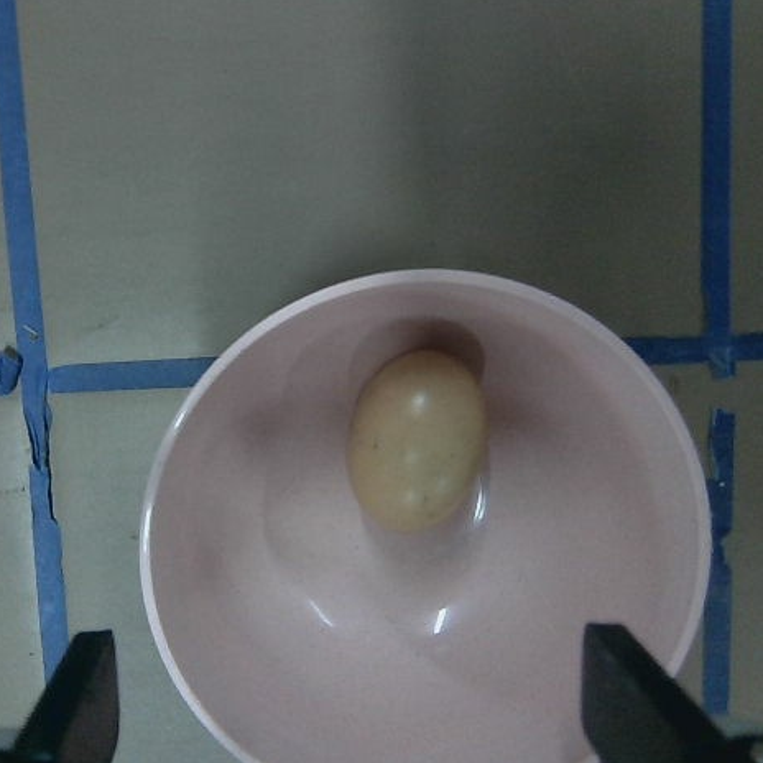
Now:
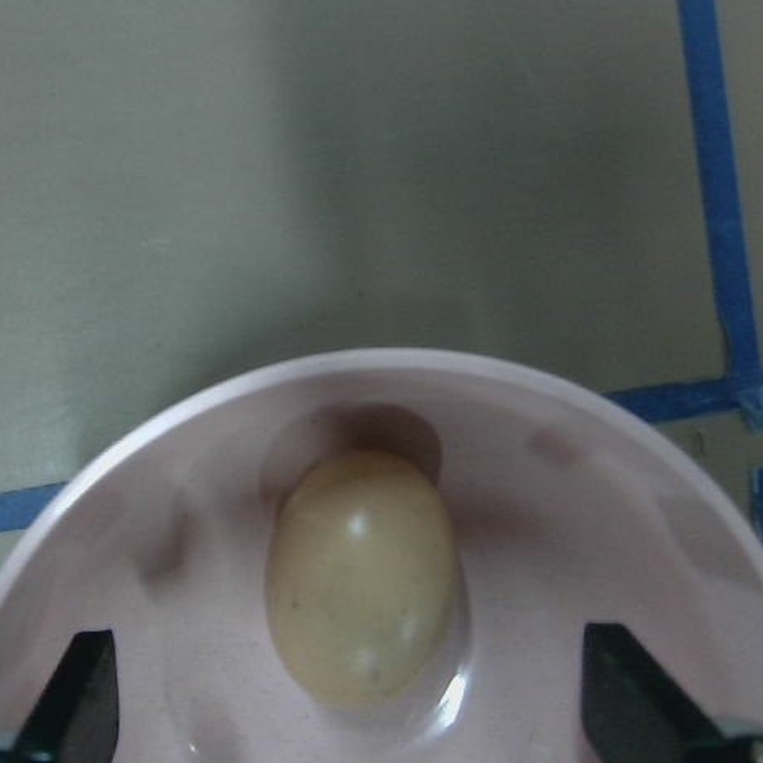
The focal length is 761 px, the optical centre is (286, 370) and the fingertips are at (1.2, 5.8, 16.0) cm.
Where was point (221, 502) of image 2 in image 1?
[319, 382]
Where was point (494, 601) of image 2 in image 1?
[505, 477]
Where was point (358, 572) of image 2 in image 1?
[419, 428]
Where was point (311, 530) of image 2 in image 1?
[388, 399]
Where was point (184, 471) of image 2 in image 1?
[298, 353]
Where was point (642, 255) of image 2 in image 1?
[648, 238]
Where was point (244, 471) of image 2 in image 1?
[338, 360]
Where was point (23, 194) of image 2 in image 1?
[195, 144]
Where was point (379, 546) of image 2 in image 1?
[435, 413]
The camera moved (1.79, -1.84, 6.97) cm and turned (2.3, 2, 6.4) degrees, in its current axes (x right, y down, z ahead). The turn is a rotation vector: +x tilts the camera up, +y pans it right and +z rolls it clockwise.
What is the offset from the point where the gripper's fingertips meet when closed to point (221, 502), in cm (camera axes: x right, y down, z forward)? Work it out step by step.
Same point in image 1: (319, 382)
Lens distortion: small
Corrected for the turn = (319, 382) rotated by (-2.3, -2, -6.4) degrees = (295, 410)
Disparity in y = 410 − 502 = -92 px
Pixels from centre = 410 − 370 = 40 px
Depth = (focal length × move down − pixels from centre × move ahead) ÷ disparity = (761 × (-1.84) − 40 × 6.97) ÷ (-92) = (-1400.24 − 278.8) ÷ (-92) = -1679.04 ÷ (-92) = 18.3 cm
Right of the camera = (x − centre x) × depth ÷ focal length = (221 − 286) × 18.3 ÷ 761 = -1.6 cm
Down from the camera = (y − centre y) × depth ÷ focal length = (502 − 370) × 18.3 ÷ 761 = 3.2 cm
Offset = (right, down, depth) − fingertips = (-1.6, 3.2, 18.3) − (1.2, 5.8, 16.0) = (-2.8, -2.6, 2.3) cm
Would closing now pinch that exact spot? no
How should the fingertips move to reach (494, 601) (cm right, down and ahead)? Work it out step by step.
Same point in image 1: (505, 477)
Lens distortion: small
Corrected for the turn = (505, 477) rotated by (-2.3, -2, -6.4) degrees = (490, 484)
Disparity in y = 484 − 601 = -117 px
Pixels from centre = 484 − 370 = 114 px
Depth = (focal length × move down − pixels from centre × move ahead) ÷ disparity = (761 × (-1.84) − 114 × 6.97) ÷ (-117) = (-1400.24 − 794.58) ÷ (-117) = -2194.82 ÷ (-117) = 18.8 cm
Right of the camera = (x − centre x) × depth ÷ focal length = (494 − 286) × 18.8 ÷ 761 = 5.1 cm
Down from the camera = (y − centre y) × depth ÷ focal length = (601 − 370) × 18.8 ÷ 761 = 5.7 cm
Offset = (right, down, depth) − fingertips = (5.1, 5.7, 18.8) − (1.2, 5.8, 16.0) = (3.9, -0.1, 2.8) cm
Would closing now pinch that exact spot? no
